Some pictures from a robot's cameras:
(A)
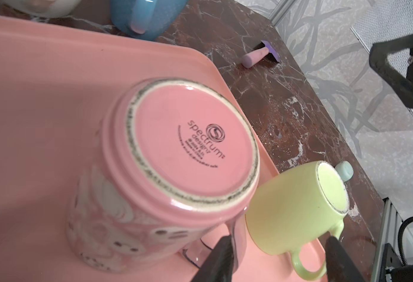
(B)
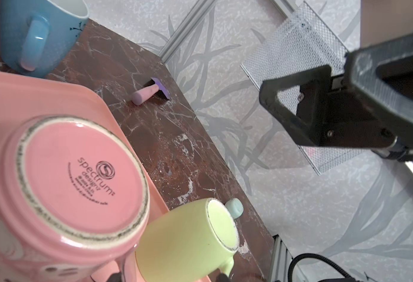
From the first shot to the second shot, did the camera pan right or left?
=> Right.
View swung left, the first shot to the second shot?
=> No.
